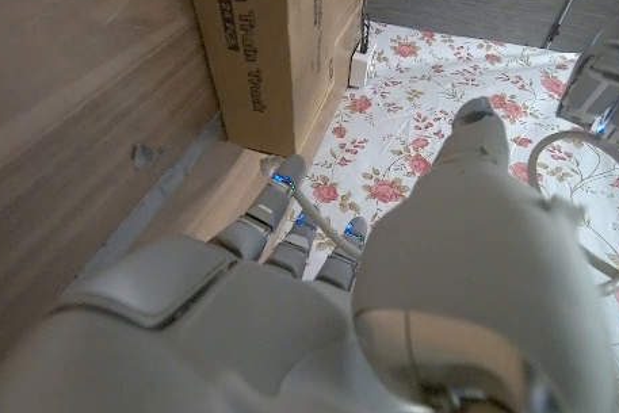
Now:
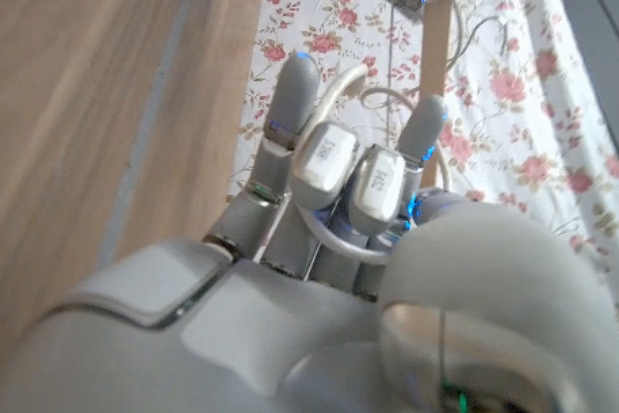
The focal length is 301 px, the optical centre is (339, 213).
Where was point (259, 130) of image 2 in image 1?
hidden
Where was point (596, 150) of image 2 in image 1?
out of view
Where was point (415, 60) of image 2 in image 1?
hidden
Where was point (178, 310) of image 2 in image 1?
on the gripper
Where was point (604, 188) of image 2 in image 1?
out of view
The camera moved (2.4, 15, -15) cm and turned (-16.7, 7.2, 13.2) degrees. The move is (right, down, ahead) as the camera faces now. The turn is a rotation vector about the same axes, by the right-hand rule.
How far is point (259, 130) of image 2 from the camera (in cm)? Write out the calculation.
In image 1: hidden, so can't triangulate
Depth ≈ 62.5 cm
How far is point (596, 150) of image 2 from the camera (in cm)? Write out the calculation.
In image 1: out of view, so can't triangulate
Depth ≈ 67.1 cm
